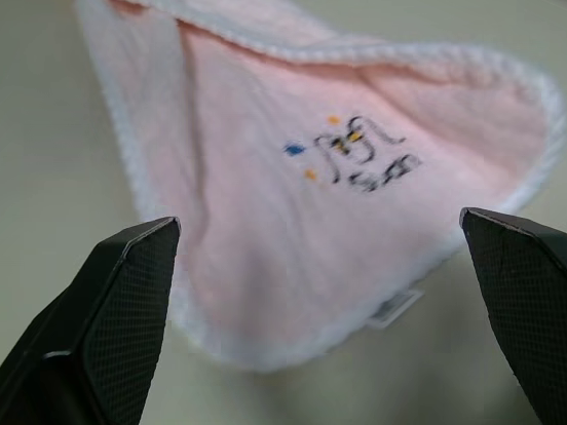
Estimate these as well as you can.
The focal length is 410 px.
point 367,300 distance from viewpoint (m) = 0.15
point 96,39 camera distance (m) = 0.24
camera-to-point 204,105 distance (m) = 0.21
sensor-to-point 83,312 distance (m) = 0.06
